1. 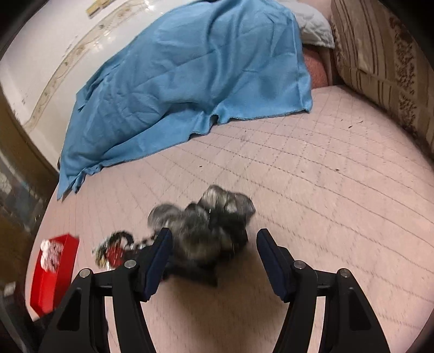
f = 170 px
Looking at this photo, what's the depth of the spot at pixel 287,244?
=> 150 millimeters.
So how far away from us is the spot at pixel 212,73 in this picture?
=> 311 millimeters.
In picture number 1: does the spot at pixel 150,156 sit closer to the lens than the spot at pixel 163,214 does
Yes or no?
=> No.
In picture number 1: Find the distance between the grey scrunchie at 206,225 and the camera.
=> 141 millimeters.
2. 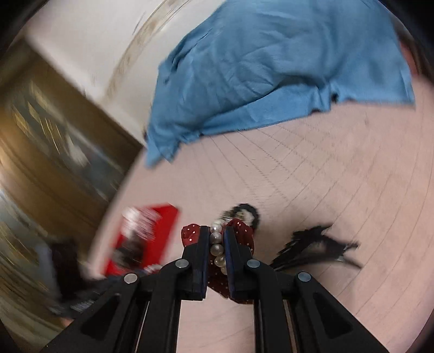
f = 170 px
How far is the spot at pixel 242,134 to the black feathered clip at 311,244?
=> 317 millimeters.
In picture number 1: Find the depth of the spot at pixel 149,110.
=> 364 millimeters.
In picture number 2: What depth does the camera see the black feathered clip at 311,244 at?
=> 139 millimeters.
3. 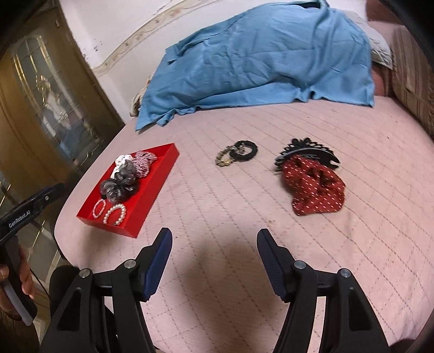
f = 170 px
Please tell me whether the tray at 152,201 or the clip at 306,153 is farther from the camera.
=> The tray.
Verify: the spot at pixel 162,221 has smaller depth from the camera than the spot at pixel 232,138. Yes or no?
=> Yes.
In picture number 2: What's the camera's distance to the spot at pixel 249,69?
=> 309 millimeters.
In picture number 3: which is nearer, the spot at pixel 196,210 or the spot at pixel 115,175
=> The spot at pixel 196,210.
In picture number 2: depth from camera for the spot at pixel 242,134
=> 393 millimeters.
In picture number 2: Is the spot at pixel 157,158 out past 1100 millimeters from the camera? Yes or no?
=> No.
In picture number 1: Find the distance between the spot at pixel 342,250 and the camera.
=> 118 millimeters.
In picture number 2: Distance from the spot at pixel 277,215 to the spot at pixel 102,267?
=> 632 millimeters.
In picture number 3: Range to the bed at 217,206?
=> 254 millimeters.
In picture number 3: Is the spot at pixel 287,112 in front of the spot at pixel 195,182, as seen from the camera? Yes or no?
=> No.
